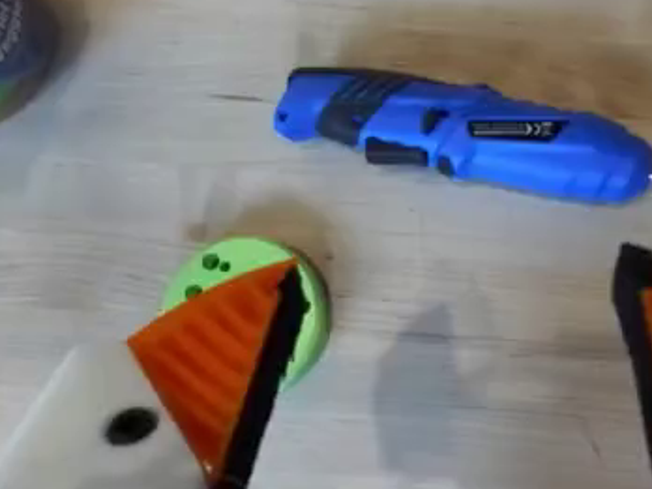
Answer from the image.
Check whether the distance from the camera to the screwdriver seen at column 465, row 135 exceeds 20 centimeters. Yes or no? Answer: Yes
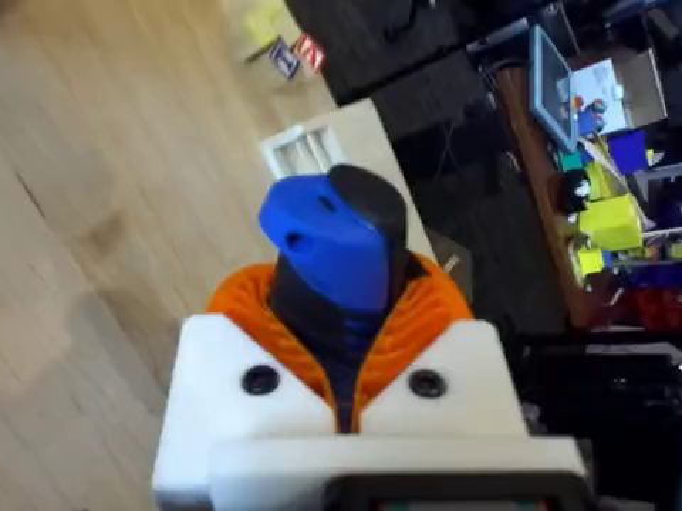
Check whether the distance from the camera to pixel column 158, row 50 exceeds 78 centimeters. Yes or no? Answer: No
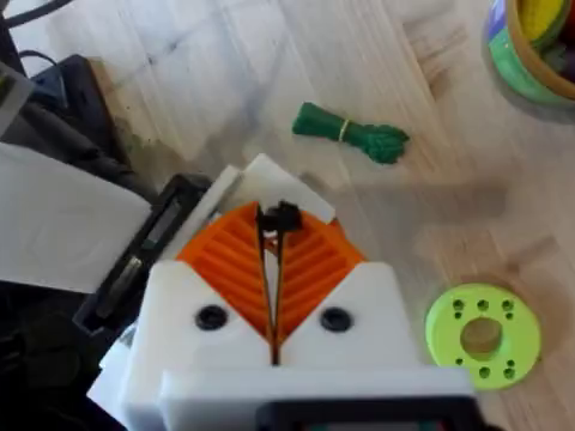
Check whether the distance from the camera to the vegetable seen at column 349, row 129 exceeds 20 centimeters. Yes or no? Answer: Yes
